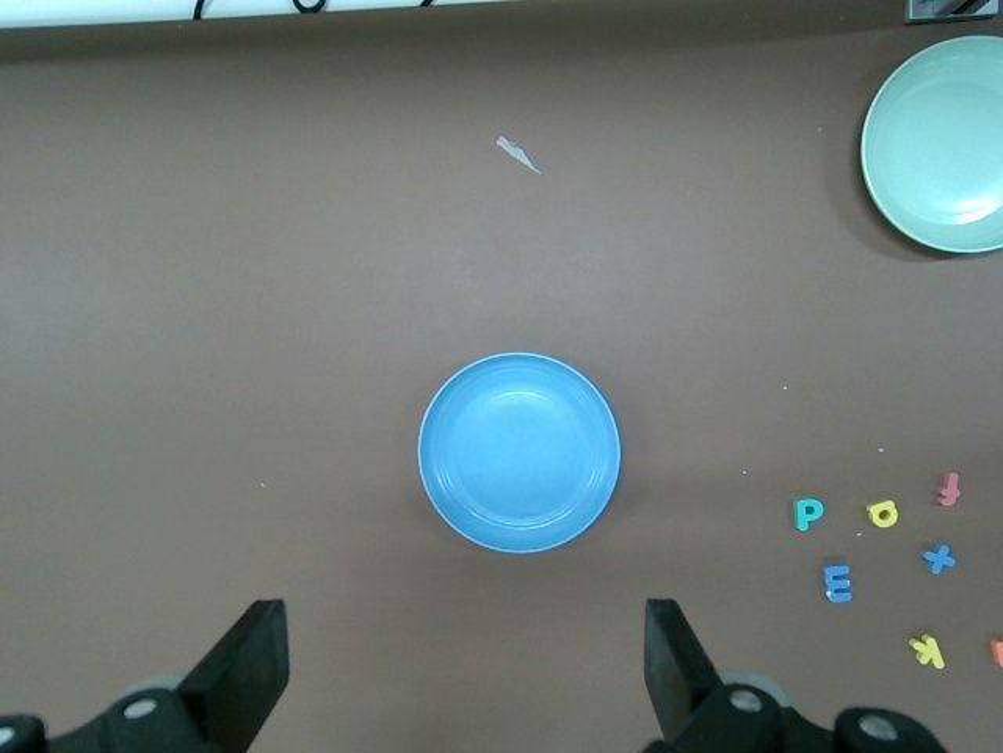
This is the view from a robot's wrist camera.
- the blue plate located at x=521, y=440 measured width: 19.6 cm
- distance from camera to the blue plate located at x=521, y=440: 61.0 cm
